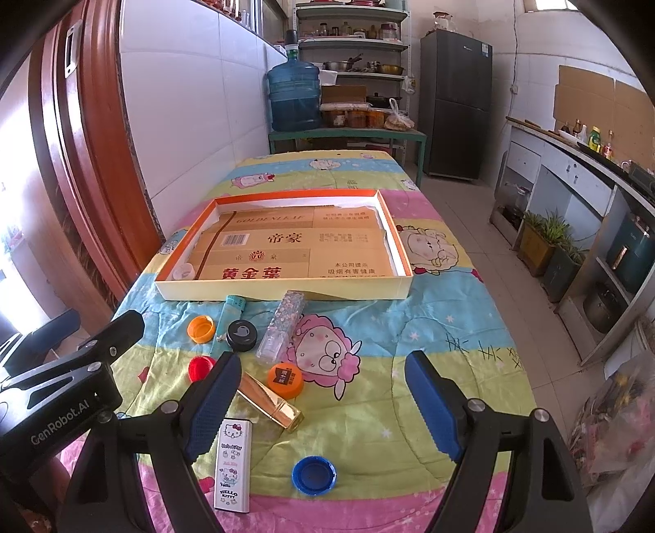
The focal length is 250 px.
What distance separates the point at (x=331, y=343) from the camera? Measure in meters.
0.231m.

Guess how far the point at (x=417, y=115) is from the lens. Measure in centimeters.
186.6cm.

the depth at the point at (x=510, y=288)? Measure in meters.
0.986m.

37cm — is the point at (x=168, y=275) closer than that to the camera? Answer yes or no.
Yes.

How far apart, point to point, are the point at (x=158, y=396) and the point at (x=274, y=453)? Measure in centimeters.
12.5cm.

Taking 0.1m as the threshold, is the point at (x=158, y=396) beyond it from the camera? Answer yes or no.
Yes.

